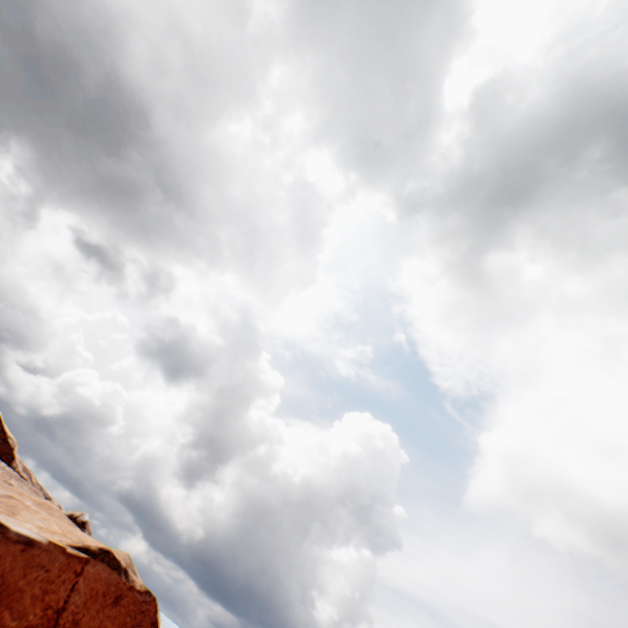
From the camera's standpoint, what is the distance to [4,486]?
14008mm

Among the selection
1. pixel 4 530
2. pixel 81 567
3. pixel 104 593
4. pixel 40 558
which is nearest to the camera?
pixel 4 530

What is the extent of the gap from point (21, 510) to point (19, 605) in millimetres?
3532

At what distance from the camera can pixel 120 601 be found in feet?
40.3

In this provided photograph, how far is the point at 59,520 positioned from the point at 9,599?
5595mm

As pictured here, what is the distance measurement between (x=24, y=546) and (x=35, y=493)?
31380 mm

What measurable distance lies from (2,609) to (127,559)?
198 inches

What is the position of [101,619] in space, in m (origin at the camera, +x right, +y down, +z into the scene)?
(-7.83, 11.26, 11.57)

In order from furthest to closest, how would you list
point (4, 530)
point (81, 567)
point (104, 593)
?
1. point (104, 593)
2. point (81, 567)
3. point (4, 530)

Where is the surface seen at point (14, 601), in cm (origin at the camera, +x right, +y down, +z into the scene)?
(-885, 848, 927)

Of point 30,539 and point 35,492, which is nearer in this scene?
point 30,539

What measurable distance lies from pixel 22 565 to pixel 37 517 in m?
3.64

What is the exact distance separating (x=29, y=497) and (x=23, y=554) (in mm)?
6447

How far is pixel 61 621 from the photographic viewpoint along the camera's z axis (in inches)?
408

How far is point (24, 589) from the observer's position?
31.0 ft

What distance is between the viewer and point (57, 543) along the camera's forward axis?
407 inches

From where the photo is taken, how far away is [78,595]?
10820 millimetres

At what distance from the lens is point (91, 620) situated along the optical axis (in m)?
11.2

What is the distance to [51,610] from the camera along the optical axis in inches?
398

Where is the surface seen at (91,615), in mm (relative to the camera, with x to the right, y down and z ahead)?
(-7946, 10788, 11227)

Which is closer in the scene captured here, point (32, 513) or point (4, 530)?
point (4, 530)

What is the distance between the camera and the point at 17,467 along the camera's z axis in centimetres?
4506
